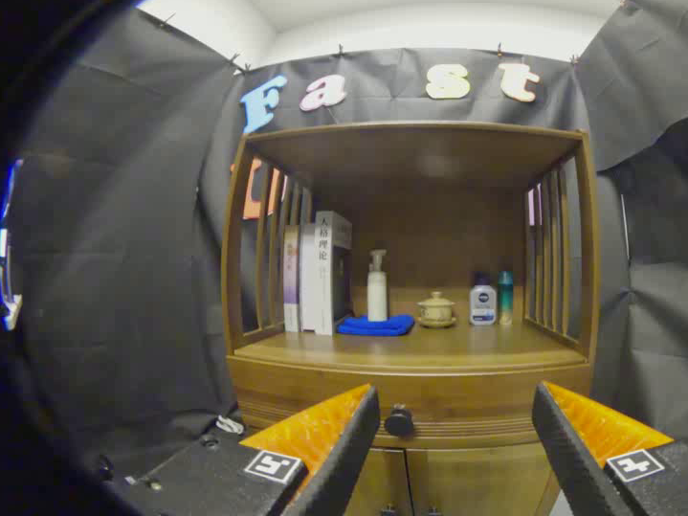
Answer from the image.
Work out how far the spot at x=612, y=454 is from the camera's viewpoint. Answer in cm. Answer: 5.1
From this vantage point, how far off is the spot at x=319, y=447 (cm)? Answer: 9.4
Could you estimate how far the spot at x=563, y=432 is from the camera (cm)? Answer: 7.7
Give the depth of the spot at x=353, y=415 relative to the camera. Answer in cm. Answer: 12.1
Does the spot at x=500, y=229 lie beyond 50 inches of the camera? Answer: nope
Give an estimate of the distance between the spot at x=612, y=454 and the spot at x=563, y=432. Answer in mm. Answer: 26
